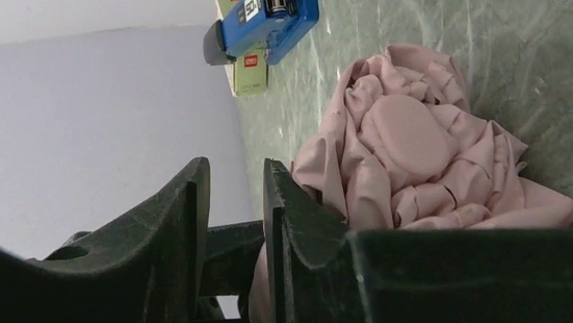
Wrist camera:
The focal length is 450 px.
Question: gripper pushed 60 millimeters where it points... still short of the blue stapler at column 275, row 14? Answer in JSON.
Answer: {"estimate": true}

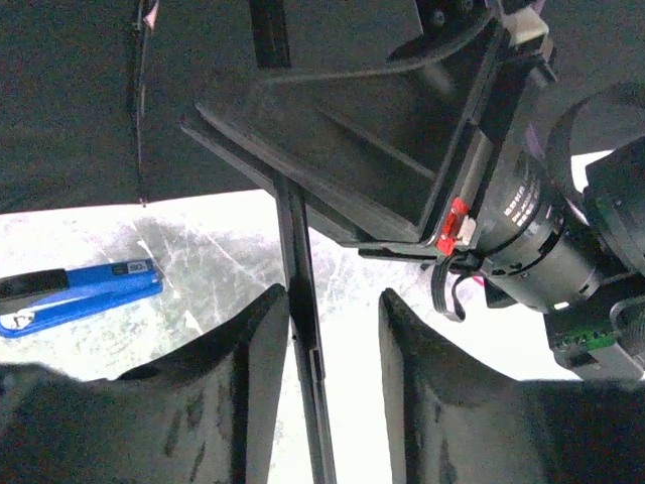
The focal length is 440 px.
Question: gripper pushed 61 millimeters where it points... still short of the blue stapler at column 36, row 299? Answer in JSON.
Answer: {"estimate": true}

